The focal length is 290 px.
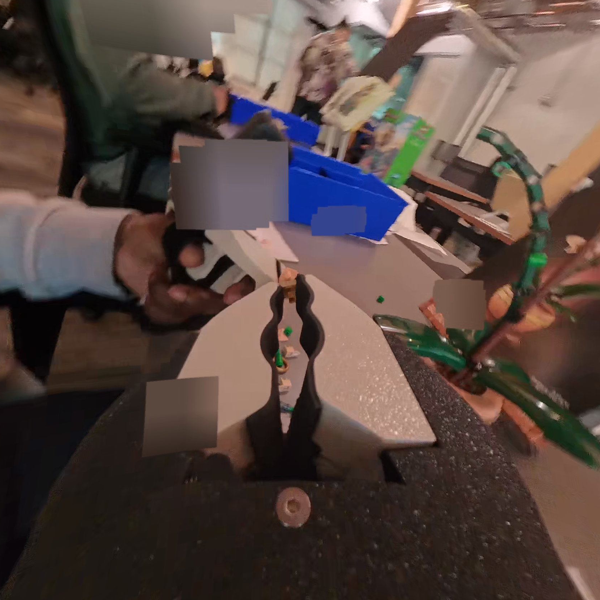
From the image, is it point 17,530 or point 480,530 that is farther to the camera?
point 17,530

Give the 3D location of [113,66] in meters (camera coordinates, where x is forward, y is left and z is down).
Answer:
(0.686, 0.439, -0.543)

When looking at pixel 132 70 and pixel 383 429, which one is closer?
pixel 383 429

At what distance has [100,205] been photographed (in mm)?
922

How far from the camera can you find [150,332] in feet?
0.88

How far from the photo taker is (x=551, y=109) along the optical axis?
4322 mm

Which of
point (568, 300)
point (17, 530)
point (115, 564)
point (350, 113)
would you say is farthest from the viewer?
point (350, 113)

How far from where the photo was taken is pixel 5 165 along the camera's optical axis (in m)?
1.75

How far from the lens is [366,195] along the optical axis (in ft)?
1.94

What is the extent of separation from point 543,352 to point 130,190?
103.1 centimetres

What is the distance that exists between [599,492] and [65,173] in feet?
4.25

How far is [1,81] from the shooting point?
301.7 centimetres

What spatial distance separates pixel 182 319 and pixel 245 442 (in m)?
0.17

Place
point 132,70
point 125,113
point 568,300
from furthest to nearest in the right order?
point 125,113 → point 132,70 → point 568,300

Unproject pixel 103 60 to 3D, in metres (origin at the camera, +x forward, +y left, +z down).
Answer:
(0.676, 0.457, -0.550)

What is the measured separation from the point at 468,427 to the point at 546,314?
1.037ft

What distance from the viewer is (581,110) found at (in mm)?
4008

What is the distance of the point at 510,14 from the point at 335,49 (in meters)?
3.37

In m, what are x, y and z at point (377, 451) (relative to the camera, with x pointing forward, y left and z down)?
(0.061, -0.016, 0.033)

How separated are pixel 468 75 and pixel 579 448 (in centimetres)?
674.4

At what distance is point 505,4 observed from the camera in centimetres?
389.1

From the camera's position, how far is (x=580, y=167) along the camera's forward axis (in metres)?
0.42

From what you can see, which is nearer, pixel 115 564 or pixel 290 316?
pixel 115 564
